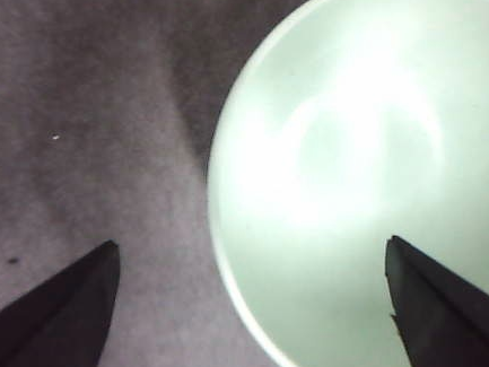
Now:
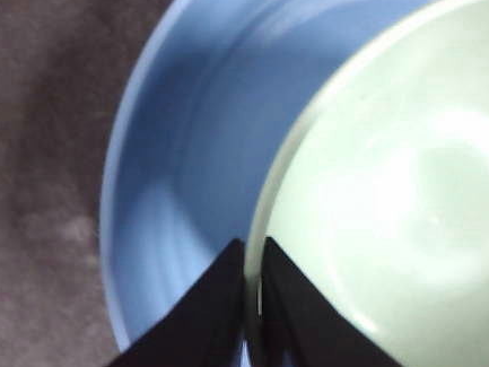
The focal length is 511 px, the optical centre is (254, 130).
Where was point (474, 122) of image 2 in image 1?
out of view
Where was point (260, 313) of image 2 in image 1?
on the gripper
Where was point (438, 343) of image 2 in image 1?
out of view
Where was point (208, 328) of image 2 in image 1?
on the gripper
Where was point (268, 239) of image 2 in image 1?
on the gripper
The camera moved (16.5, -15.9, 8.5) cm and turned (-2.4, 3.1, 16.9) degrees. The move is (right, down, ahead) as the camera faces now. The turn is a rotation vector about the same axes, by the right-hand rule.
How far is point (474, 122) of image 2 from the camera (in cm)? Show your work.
Same point in image 1: out of view, so can't triangulate
Estimated depth ~ 16.5 cm
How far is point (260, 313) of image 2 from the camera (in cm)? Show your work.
Same point in image 1: it moves with the camera, so can't triangulate
Estimated depth ~ 10.2 cm
